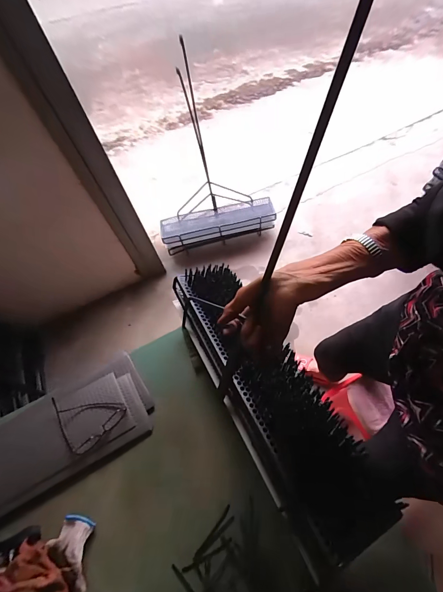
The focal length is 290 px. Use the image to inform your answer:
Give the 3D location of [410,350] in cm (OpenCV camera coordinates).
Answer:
(29.1, 8.3, 40.7)

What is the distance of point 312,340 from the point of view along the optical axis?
120.8 cm

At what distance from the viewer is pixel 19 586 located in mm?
499

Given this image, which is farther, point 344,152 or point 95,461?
point 344,152

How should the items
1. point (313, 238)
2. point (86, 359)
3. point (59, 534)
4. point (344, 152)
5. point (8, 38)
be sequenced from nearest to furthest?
point (59, 534), point (8, 38), point (86, 359), point (313, 238), point (344, 152)

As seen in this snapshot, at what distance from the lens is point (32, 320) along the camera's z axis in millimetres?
1459

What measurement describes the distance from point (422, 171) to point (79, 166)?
1826 millimetres

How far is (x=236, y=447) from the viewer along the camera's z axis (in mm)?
656

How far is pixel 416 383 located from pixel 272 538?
1.351ft

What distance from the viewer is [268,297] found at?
1.270 feet

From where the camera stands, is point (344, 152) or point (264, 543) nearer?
point (264, 543)

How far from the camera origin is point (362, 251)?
14.47 inches

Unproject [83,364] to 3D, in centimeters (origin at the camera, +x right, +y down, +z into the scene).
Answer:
(-64.2, 33.7, 147.7)

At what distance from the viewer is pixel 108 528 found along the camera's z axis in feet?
1.87

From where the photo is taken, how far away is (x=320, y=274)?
36.6 cm

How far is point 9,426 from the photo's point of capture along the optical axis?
0.71 meters

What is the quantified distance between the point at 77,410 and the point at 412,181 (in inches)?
80.44

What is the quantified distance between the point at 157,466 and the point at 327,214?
1631 mm

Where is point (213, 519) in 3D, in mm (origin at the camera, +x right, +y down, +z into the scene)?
(-10, 454, 564)

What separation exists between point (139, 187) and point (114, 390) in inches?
74.57

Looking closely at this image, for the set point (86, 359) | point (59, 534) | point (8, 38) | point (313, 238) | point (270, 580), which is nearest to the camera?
point (270, 580)

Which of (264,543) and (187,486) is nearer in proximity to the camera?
(264,543)

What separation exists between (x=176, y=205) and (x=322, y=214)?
109.4cm
